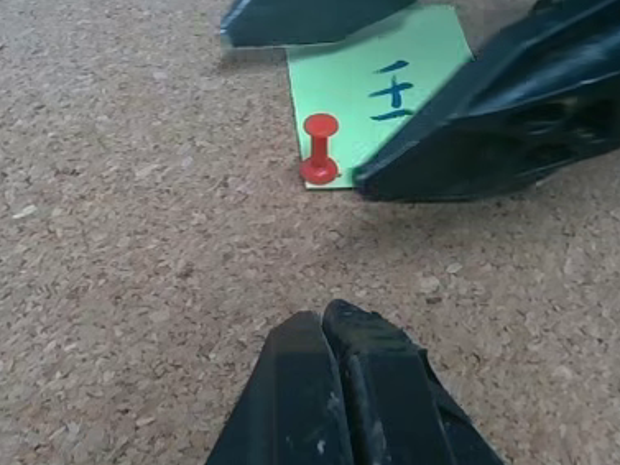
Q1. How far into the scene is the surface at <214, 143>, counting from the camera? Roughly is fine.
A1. About 15 centimetres.

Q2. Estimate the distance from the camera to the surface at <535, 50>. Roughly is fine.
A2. 10 centimetres from the camera.

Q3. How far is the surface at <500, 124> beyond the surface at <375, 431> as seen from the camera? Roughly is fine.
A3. 4 centimetres behind.

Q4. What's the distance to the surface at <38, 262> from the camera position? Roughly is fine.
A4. 12 centimetres, roughly.

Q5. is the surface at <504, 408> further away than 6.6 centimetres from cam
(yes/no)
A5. Yes

